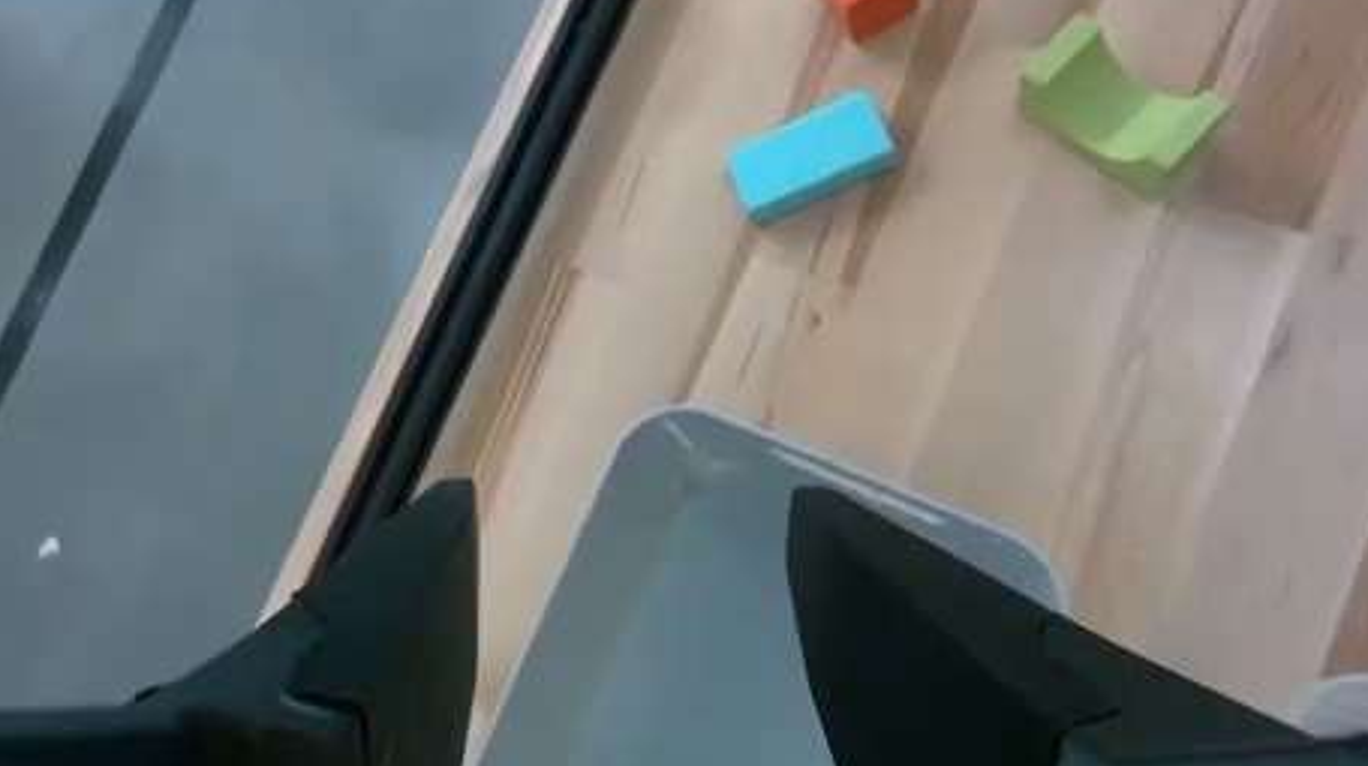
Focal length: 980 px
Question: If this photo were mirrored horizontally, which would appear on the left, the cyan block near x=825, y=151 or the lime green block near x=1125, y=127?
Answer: the lime green block

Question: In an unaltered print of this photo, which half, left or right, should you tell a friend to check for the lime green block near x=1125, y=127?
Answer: right

